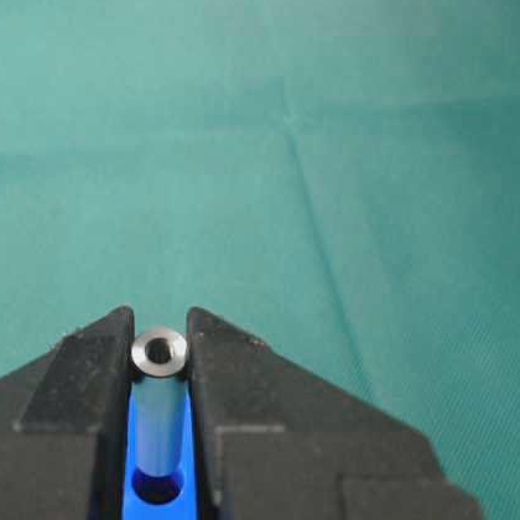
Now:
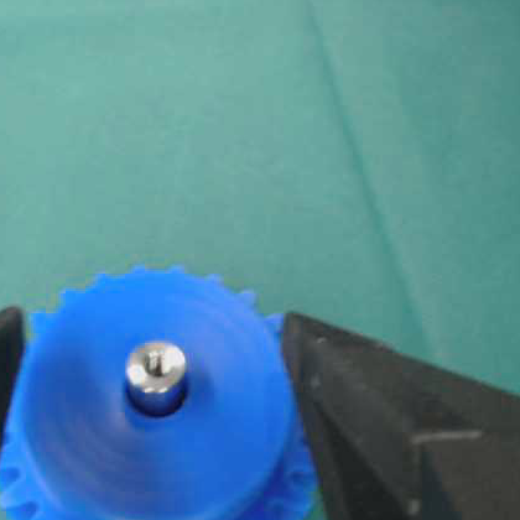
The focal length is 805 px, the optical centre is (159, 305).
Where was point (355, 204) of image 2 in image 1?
[327, 314]
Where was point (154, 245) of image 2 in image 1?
hidden
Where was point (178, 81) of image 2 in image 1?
[178, 204]
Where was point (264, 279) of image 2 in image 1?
hidden
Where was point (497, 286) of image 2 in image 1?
[445, 387]
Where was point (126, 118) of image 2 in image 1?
[133, 236]
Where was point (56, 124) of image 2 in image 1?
[73, 241]
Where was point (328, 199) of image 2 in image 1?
[304, 310]
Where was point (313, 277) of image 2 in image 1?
hidden
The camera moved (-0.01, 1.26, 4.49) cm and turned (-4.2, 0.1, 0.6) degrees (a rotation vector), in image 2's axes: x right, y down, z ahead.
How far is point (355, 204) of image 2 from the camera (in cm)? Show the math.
Match in image 1: (327, 314)
Lens distortion: small
With the camera's turn undone = (327, 314) rotated by (4.2, -0.1, -0.6) degrees = (326, 253)
Shift in y = 253 - 204 = 49 px
Pixels from centre = 253 - 305 = -52 px
Depth = (focal length × move down - pixels from centre × move ahead) / shift = (805 × 1.26 - (-52) × 4.49) / 49 = (1014.3 - (-233.48)) / 49 = 1247.78 / 49 = 25.5 cm
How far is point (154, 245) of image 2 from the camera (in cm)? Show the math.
Match in image 1: hidden, so can't triangulate
Estimated depth ≈ 24.3 cm
